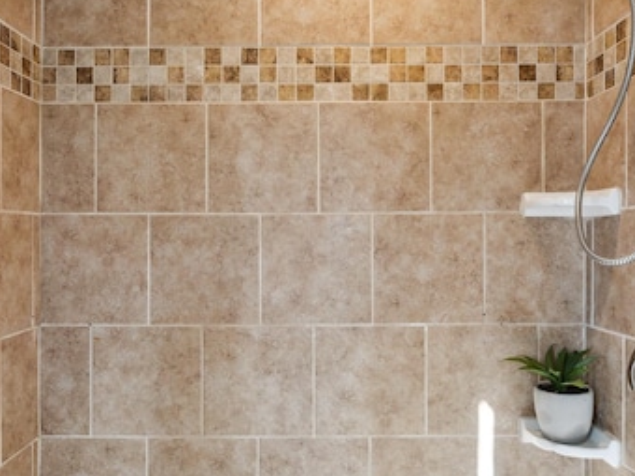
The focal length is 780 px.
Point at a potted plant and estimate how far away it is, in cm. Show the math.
Location: (561, 392)
Edge pixels: (551, 346), (574, 443)
Span in the image = √((574 - 551)² + (443 - 346)²) = 100 px
True span ≈ 24.1 cm
Depth = focal length × true span / span in the image = 780 × 24.1 / 100 = 188.0 cm
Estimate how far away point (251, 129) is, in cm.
203.1
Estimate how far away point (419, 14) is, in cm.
202.8
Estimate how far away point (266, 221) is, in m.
2.031
